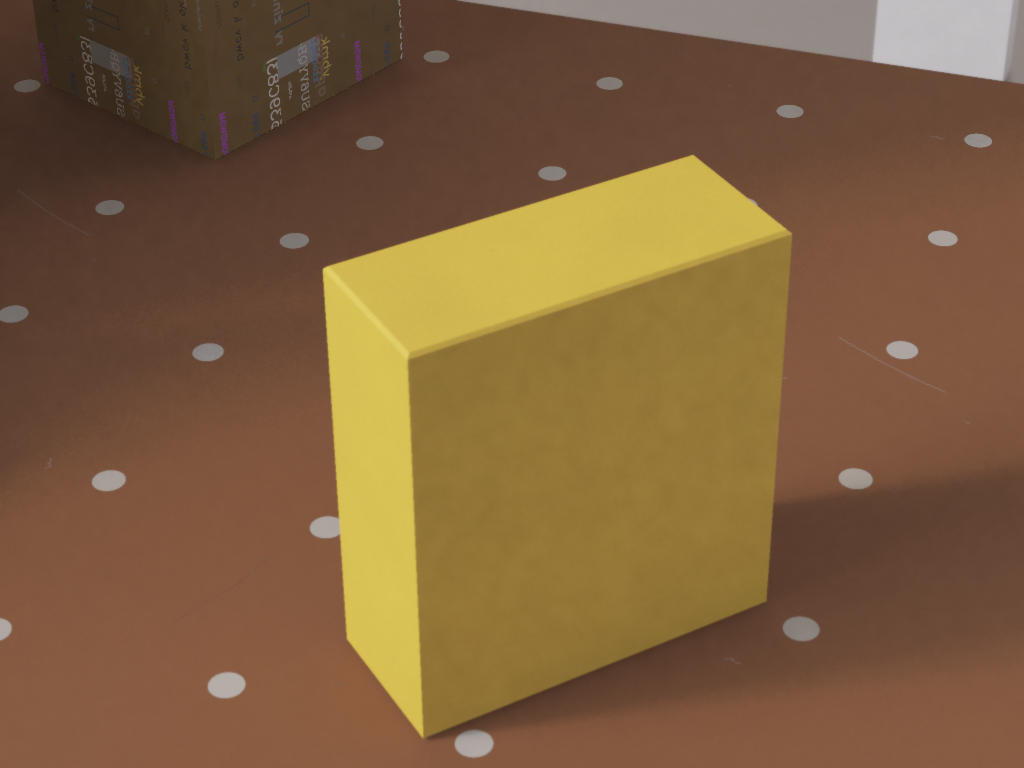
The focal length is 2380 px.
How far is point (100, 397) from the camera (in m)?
0.564
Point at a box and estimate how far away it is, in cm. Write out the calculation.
Location: (556, 435)
Edges: (339, 513), (781, 378)
Size in the image = sqrt((781 - 339)**2 + (513 - 378)**2) = 462 px
Physical size ~ 9.1 cm
Depth = focal length * physical size / size in the image = 2380 * 9.1 / 462 = 46.9 cm
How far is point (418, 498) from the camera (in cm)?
43.4
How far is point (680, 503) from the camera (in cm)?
47.1
